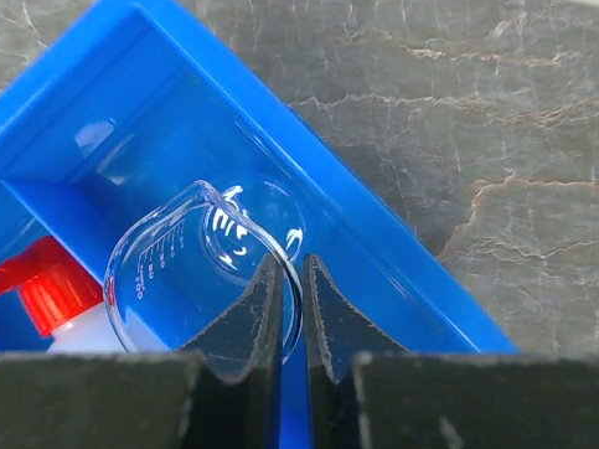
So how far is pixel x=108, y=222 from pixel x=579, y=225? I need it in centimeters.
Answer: around 23.2 cm
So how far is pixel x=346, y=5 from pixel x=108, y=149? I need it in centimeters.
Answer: around 13.8 cm
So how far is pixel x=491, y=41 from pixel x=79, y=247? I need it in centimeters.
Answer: around 21.4 cm
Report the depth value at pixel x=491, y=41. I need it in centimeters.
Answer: around 23.9 cm
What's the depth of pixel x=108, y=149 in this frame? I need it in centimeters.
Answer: around 22.9 cm
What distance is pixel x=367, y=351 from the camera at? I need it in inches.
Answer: around 3.0 in
